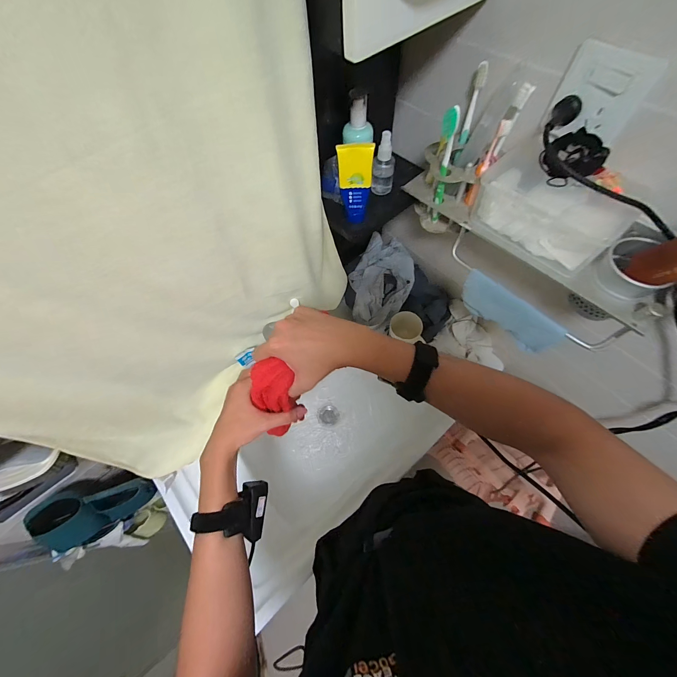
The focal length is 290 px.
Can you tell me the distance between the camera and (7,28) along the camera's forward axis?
20.0 cm

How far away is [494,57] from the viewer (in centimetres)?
38.9

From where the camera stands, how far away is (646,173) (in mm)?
367

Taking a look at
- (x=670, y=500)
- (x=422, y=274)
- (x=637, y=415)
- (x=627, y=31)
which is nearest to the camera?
(x=670, y=500)

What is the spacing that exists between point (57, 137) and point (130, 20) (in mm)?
109

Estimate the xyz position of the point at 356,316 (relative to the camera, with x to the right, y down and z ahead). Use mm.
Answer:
(47, -58, 774)

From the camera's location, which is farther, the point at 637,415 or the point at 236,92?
the point at 637,415

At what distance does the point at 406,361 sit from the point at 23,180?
0.379 metres

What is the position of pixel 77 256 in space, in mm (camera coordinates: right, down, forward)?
(-272, -86, 308)

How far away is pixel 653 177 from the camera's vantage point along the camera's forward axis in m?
0.362

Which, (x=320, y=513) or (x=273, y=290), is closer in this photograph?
(x=273, y=290)

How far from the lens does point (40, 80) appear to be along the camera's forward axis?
222 millimetres

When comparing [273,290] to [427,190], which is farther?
[273,290]

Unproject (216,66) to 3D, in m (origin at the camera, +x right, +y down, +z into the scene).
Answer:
(-0.114, -0.254, 0.275)

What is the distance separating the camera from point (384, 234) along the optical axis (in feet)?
2.492

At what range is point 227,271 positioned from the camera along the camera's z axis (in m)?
0.468

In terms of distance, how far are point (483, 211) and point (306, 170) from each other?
267 millimetres

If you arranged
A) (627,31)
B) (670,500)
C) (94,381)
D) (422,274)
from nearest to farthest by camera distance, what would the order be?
1. (670,500)
2. (627,31)
3. (94,381)
4. (422,274)

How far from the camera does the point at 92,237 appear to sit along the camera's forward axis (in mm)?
303

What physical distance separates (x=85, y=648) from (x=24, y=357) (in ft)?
3.109

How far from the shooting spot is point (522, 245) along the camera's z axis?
0.421 meters

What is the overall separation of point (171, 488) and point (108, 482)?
0.598ft
